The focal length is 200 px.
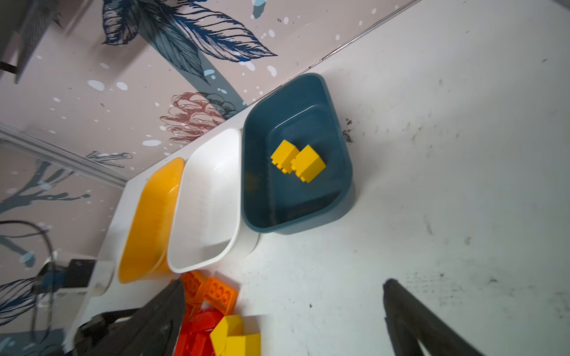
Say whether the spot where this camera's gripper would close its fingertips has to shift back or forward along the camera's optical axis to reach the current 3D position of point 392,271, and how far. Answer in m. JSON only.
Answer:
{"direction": "forward", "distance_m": 0.126}

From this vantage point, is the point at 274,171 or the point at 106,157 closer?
the point at 274,171

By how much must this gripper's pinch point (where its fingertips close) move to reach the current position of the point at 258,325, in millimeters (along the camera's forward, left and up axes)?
(180, 35, -143)

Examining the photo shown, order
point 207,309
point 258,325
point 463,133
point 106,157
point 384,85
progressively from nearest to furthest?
1. point 463,133
2. point 258,325
3. point 207,309
4. point 384,85
5. point 106,157

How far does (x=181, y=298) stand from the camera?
9.2 centimetres

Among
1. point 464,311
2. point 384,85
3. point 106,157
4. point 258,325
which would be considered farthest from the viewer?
point 106,157

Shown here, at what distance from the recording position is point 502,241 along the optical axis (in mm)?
185

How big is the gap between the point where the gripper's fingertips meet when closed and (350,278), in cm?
17.8

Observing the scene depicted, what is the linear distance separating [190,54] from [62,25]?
248 millimetres

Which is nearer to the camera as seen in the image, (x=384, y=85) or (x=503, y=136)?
(x=503, y=136)

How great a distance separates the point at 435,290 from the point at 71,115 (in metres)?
0.901

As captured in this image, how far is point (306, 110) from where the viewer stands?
38.8 centimetres

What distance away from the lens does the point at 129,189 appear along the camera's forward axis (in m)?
0.744

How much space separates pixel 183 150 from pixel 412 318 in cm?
67.2

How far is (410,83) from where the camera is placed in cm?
30.4

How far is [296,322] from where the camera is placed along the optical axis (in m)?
0.250

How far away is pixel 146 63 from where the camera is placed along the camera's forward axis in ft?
1.577

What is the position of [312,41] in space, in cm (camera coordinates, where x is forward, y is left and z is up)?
(45.1, -6.3, 28.1)

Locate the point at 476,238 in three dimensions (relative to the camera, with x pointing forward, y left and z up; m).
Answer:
(0.195, -0.188, -0.058)

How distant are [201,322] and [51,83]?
0.663 meters

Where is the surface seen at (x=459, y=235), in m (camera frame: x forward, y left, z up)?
(0.203, -0.178, -0.057)

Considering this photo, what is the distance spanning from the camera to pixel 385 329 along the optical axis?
20.3 centimetres

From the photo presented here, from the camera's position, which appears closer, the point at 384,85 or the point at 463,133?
the point at 463,133

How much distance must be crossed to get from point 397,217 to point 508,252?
9.2 cm

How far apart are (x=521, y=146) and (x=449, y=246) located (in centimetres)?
12.3

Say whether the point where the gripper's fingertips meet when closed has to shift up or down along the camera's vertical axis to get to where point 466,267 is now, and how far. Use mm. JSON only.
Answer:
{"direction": "down", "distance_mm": 32}

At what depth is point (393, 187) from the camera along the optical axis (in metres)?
0.255
